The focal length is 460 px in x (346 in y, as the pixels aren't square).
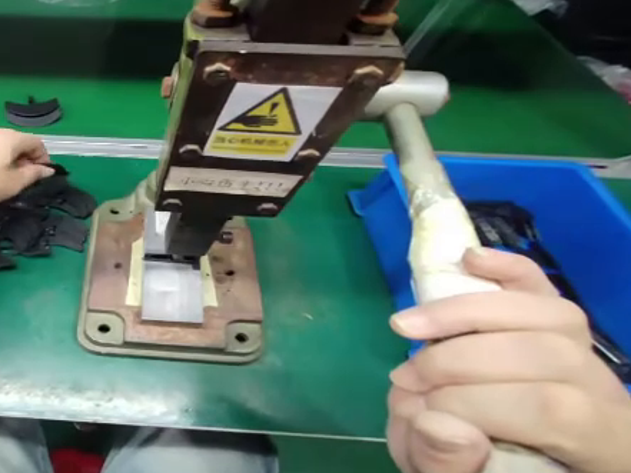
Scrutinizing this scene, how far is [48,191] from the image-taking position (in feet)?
1.521

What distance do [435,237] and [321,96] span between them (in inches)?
4.00

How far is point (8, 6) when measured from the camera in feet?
2.895

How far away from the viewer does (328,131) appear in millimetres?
246

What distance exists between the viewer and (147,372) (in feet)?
1.277

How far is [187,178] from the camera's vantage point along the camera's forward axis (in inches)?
10.17

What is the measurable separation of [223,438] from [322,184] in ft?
1.378

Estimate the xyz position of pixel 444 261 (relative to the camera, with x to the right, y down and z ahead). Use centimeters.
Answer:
(5.0, 1.5, 25.2)

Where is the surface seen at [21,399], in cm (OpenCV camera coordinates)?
(-22.2, 18.4, 32.1)

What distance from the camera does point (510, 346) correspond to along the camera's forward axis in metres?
0.212

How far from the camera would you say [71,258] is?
1.397 feet

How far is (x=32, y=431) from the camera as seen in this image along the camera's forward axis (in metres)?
0.470

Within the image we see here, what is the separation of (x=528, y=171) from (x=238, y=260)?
16.50 inches

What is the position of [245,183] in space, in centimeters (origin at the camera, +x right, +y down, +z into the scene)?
(-3.6, -4.1, 27.5)

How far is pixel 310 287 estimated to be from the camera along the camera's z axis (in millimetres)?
529
